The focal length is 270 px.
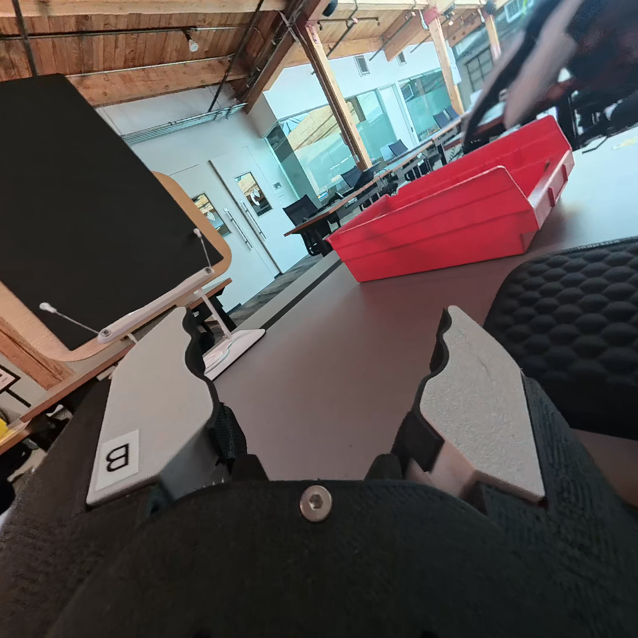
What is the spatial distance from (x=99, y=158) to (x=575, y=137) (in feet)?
9.191

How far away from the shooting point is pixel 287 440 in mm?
247

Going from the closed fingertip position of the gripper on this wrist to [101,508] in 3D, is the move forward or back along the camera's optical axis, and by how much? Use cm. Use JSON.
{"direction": "back", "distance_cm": 9.1}

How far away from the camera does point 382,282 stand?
452 mm

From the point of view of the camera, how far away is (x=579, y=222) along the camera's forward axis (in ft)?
0.974

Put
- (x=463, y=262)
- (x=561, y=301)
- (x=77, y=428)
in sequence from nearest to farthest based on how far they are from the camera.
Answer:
(x=77, y=428) → (x=561, y=301) → (x=463, y=262)

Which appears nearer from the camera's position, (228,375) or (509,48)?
(509,48)

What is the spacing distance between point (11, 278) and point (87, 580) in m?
0.546

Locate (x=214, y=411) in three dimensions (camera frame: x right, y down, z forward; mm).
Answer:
(-28, 25, 71)

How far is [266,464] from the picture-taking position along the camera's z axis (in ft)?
0.769

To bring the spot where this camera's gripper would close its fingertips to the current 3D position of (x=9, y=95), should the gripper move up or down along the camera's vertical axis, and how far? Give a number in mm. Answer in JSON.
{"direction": "up", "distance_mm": 366}

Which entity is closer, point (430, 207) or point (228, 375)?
point (430, 207)

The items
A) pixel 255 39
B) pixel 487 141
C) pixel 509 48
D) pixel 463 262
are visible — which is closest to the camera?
pixel 509 48

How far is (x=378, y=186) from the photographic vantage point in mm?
2888

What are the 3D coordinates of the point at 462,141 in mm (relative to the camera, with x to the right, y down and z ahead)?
(152, -188, 284)

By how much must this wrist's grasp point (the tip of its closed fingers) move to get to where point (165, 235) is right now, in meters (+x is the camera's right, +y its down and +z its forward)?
(-0.286, -0.145, 0.355)

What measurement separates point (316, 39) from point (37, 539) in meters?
5.570

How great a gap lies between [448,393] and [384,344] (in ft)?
0.733

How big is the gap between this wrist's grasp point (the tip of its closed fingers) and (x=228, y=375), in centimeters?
36.4

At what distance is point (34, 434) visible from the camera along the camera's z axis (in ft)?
4.682

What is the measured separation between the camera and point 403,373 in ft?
0.795

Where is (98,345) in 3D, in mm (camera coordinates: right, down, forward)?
(-344, 42, 418)

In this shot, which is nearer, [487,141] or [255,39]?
[487,141]

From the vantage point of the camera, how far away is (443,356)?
0.294 ft

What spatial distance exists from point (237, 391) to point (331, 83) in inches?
201.81

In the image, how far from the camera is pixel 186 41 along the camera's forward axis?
3635mm

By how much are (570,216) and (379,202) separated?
1.059 ft
